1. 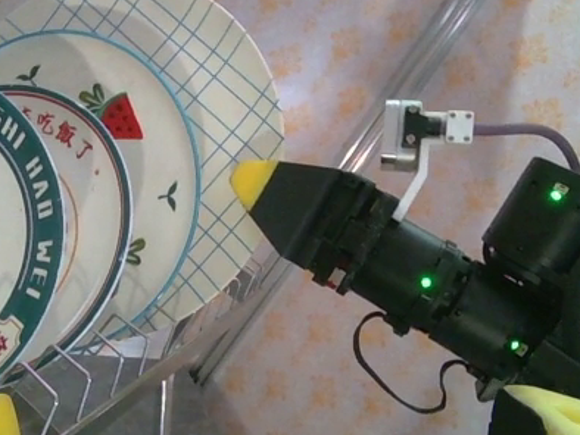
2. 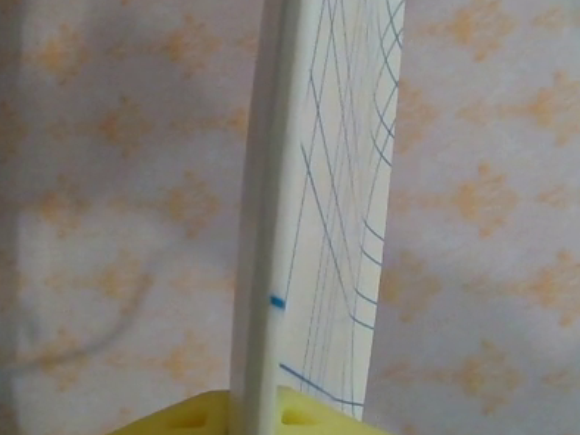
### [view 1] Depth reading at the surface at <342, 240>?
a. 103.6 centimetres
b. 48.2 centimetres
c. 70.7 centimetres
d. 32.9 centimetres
d

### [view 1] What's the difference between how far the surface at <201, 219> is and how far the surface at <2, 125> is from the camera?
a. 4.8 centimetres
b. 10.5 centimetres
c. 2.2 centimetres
b

